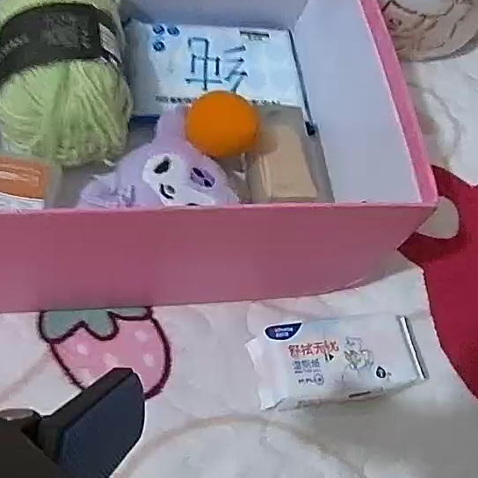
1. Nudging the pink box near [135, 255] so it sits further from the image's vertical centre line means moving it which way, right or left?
Left.
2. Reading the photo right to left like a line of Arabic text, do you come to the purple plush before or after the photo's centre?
After.
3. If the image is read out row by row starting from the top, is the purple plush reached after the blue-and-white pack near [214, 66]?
Yes.
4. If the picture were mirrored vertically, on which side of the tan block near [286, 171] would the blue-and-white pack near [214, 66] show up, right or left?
Left.
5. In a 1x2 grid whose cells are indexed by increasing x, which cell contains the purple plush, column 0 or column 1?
Column 0.
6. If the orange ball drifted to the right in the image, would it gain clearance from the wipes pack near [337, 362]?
No.
